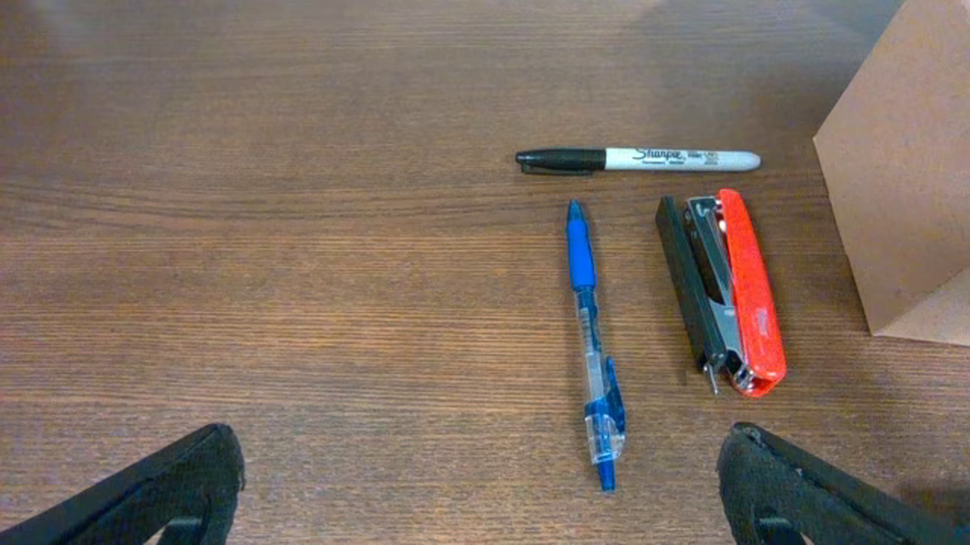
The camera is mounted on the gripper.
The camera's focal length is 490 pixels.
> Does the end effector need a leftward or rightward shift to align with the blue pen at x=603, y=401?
right
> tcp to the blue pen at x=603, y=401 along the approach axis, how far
8.7 centimeters from the fingertips.
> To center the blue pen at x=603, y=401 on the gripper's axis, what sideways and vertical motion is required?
It's 4.9 centimeters right and 6.3 centimeters down in the gripper's frame.
